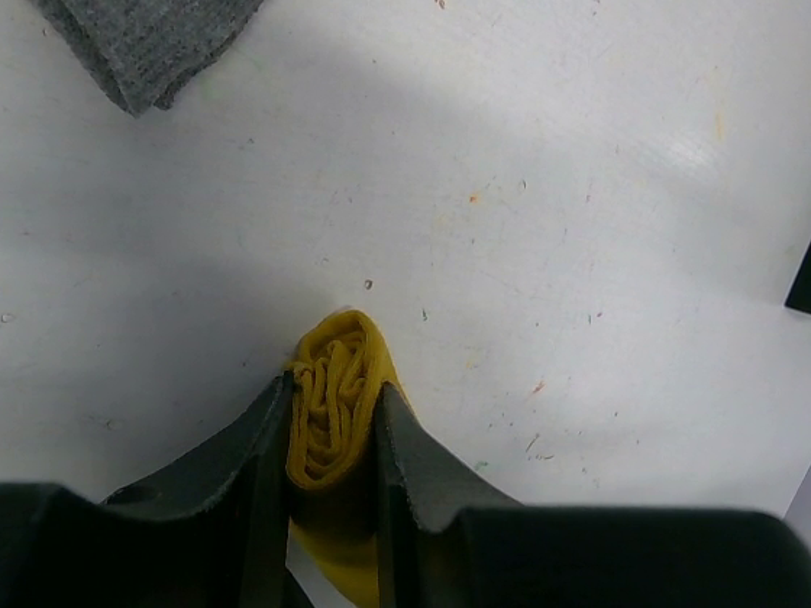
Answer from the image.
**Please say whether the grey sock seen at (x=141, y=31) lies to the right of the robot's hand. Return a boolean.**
False

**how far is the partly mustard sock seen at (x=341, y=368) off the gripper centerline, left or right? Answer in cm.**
right 0.1

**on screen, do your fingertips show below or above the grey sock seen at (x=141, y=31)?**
Below

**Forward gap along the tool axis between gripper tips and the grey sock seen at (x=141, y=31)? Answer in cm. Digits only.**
1.5

